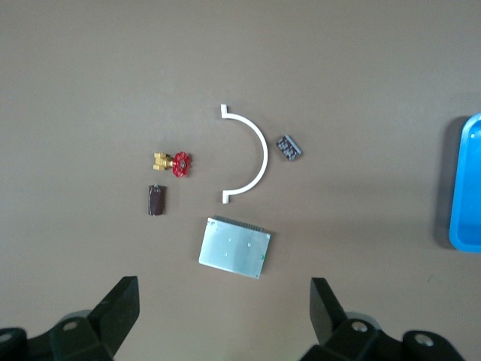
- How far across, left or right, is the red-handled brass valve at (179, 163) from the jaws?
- It comes to 116 mm to the left.
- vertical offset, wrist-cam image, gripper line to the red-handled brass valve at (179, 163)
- The red-handled brass valve at (179, 163) is 65 mm up.
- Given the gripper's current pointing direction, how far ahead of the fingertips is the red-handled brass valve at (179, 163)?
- The red-handled brass valve at (179, 163): 419 mm.
